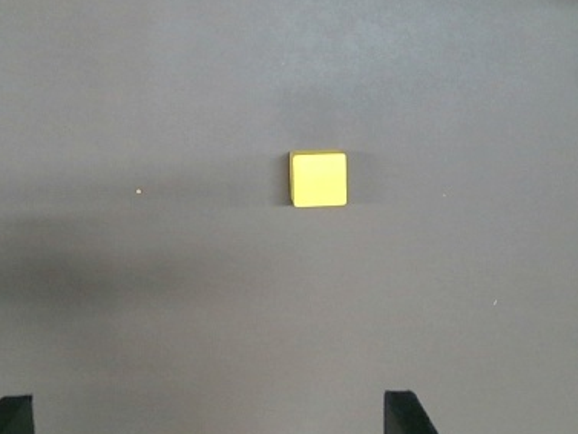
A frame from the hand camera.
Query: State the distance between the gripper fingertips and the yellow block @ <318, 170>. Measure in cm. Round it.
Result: The yellow block @ <318, 170> lies roughly 41 cm from the fingertips.
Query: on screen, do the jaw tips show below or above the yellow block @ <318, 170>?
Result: The jaw tips appear below the yellow block @ <318, 170> in the photo.
